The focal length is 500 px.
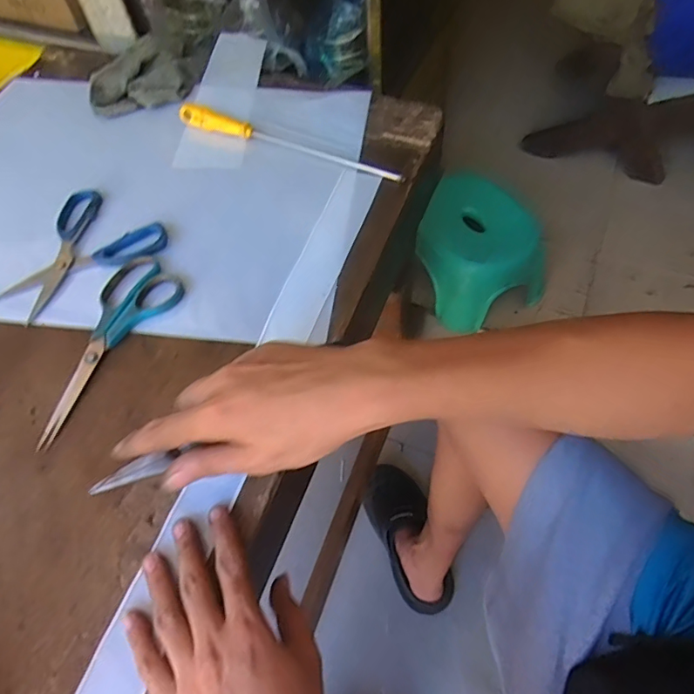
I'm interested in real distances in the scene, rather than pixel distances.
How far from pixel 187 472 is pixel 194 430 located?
3.3 centimetres

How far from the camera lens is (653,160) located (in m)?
1.156

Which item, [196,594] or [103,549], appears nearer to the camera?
[196,594]

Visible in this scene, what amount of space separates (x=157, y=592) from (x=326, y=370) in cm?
19.4

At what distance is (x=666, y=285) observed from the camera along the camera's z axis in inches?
43.29

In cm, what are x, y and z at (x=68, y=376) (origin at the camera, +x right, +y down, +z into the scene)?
(-25.2, 2.6, 45.0)

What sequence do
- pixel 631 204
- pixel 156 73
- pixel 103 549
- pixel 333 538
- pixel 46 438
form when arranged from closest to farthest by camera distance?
pixel 103 549 → pixel 46 438 → pixel 156 73 → pixel 333 538 → pixel 631 204

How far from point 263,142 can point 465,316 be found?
55.6 cm

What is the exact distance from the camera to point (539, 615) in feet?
1.495

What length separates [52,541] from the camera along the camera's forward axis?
0.371 metres

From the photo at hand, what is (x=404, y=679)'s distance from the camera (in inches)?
34.23

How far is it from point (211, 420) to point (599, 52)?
115.0cm

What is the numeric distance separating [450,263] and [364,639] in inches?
27.65

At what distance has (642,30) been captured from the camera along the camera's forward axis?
3.429 ft

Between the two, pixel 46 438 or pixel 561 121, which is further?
pixel 561 121

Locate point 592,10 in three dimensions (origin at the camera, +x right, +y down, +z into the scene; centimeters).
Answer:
(53.0, -72.8, 107.4)

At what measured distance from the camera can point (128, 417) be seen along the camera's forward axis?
0.425 m

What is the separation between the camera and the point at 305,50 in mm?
965

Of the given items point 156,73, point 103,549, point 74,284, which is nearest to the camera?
point 103,549

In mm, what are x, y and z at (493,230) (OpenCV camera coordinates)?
(290, -230, 983)

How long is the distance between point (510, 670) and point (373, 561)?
1.711 feet

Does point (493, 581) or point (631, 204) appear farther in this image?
point (631, 204)

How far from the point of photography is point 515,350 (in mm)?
305
